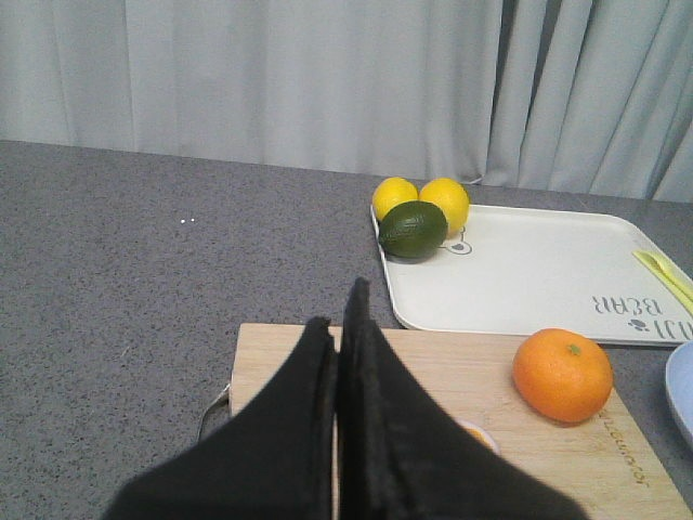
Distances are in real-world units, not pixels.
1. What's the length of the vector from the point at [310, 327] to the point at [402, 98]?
It comes to 67.8 cm.
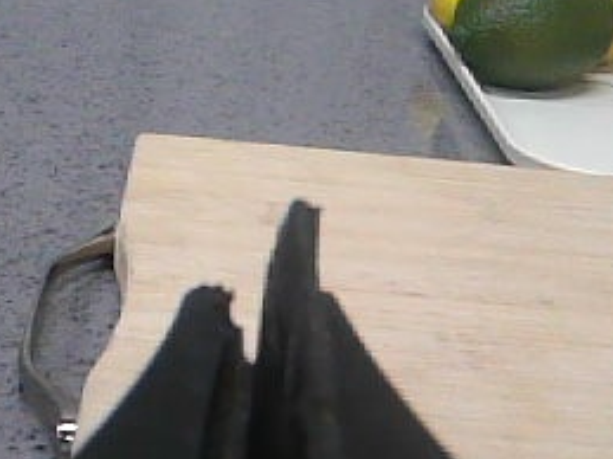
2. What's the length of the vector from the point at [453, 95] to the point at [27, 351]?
It comes to 30.9 cm.
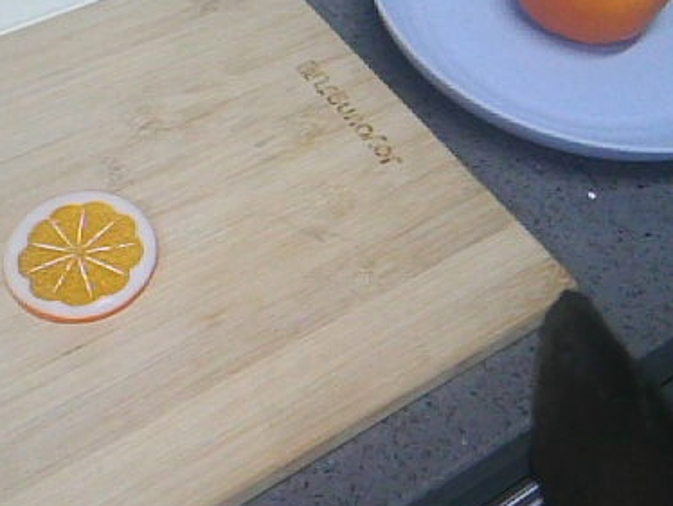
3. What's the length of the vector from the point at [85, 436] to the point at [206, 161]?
It comes to 12.5 cm.
